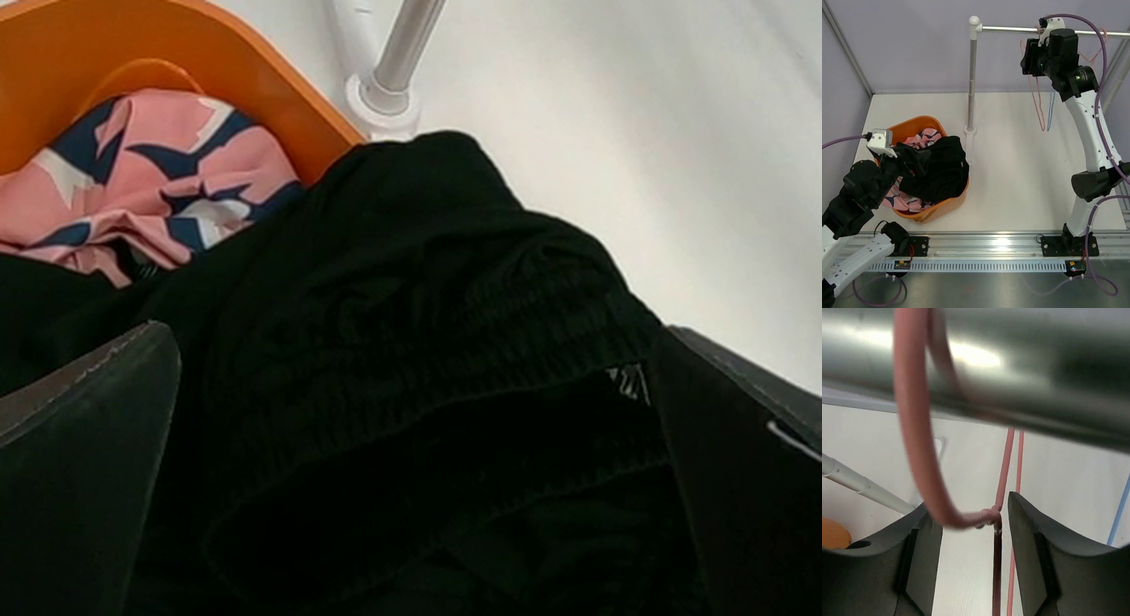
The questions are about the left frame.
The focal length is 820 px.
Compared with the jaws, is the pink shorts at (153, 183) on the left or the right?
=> Left.
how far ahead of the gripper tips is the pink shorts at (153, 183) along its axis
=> About 0.185 m.
